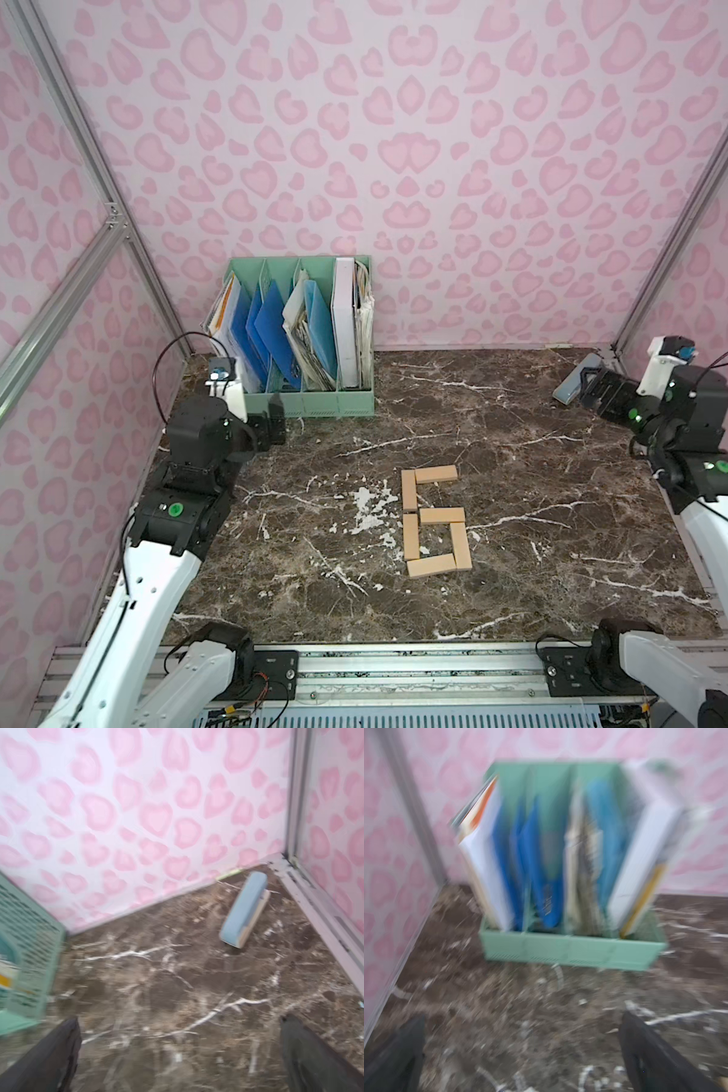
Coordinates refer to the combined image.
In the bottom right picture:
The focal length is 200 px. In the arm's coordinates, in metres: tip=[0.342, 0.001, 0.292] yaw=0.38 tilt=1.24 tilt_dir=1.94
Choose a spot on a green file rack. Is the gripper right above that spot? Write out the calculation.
Green file rack: pixel (572, 948)
Where the gripper would land: (518, 1089)
Offset right in the picture ~ 0.099 m
Offset up in the picture ~ 0.185 m
Picture right, in the arm's axes = (cos(yaw), sin(yaw)) = (cos(0.38), sin(0.38)) = (0.929, 0.371)
Picture up, in the arm's axes = (-sin(yaw), cos(yaw)) = (-0.371, 0.929)
Move = offset right * picture right + offset up * picture up = 0.099 * (0.929, 0.371) + 0.185 * (-0.371, 0.929) = (0.023, 0.209) m
New position = tip + move = (0.342, 0.001) + (0.023, 0.209) = (0.365, 0.210) m
Distance to move = sqrt(0.023**2 + 0.209**2) = 0.210 m
Lined up (within 0.02 m)? 0.210 >= 0.02, so no
